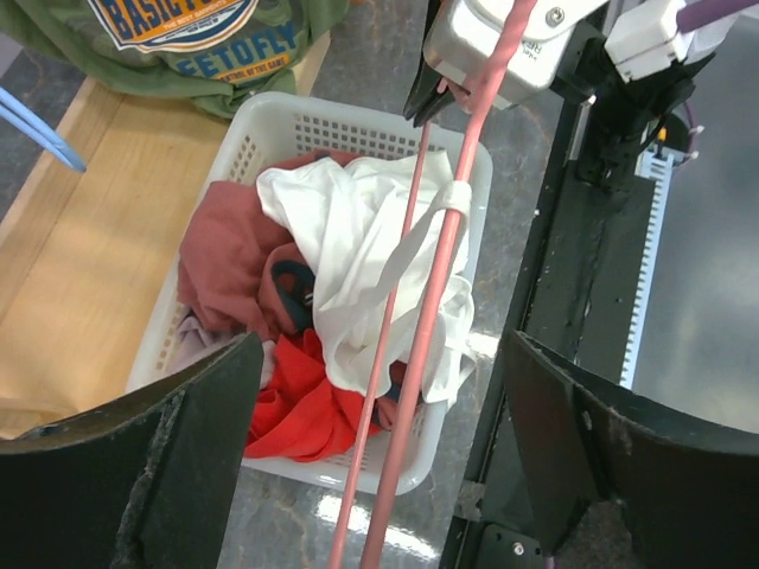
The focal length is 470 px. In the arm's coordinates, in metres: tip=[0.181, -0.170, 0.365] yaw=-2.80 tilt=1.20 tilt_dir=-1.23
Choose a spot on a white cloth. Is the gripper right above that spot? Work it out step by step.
White cloth: at (344, 213)
Where the gripper would land: (383, 402)
Gap right in the image ≈ -0.033 m
Gap up in the image ≈ 0.157 m
Image right, in the arm's axes = (cos(yaw), sin(yaw)) = (cos(-2.80), sin(-2.80)) = (-0.942, -0.335)
Image up, in the arm's axes = (-sin(yaw), cos(yaw)) = (0.335, -0.942)
Move = gap right · image right + gap up · image up = -0.033 · (-0.942, -0.335) + 0.157 · (0.335, -0.942) = (0.084, -0.137) m
New position = tip + move = (0.181, -0.170) + (0.084, -0.137) = (0.265, -0.307) m
Length of the move = √(0.084² + (-0.137)²) = 0.161 m
Lined up (within 0.02 m)? 0.161 ≥ 0.02, so no
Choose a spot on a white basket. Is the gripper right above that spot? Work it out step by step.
White basket: at (278, 127)
Where the gripper would land: (383, 402)
Gap right in the image ≈ -0.113 m
Gap up in the image ≈ 0.288 m
Image right, in the arm's axes = (cos(yaw), sin(yaw)) = (cos(-2.80), sin(-2.80)) = (-0.942, -0.335)
Image up, in the arm's axes = (-sin(yaw), cos(yaw)) = (0.335, -0.942)
Move = gap right · image right + gap up · image up = -0.113 · (-0.942, -0.335) + 0.288 · (0.335, -0.942) = (0.203, -0.233) m
New position = tip + move = (0.181, -0.170) + (0.203, -0.233) = (0.384, -0.403) m
Length of the move = √(0.203² + (-0.233)²) = 0.309 m
Lined up (within 0.02 m)? 0.309 ≥ 0.02, so no
